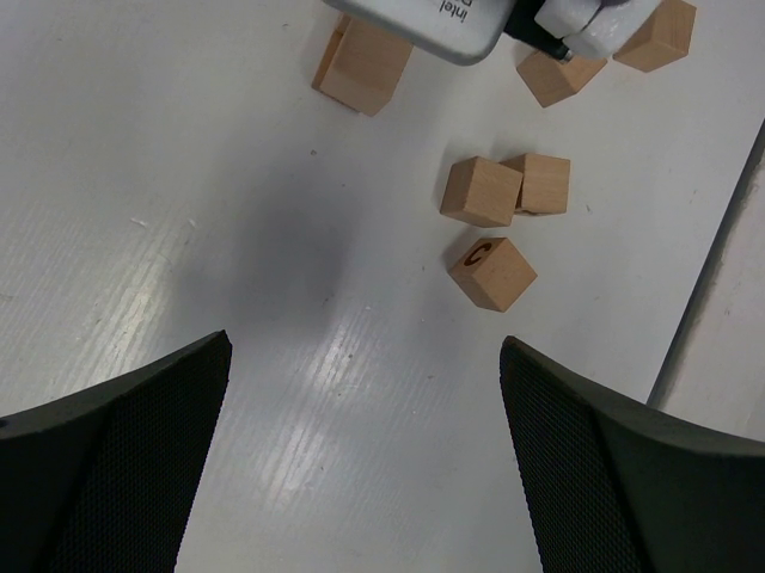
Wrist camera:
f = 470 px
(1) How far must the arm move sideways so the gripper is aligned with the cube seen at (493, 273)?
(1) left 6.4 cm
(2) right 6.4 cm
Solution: (2)
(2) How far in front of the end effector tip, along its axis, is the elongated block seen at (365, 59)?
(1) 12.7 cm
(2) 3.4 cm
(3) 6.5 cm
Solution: (1)
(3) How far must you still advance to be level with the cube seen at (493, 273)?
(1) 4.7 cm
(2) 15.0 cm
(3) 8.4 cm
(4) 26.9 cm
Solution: (3)
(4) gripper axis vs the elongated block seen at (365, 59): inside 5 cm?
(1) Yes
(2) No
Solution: (1)
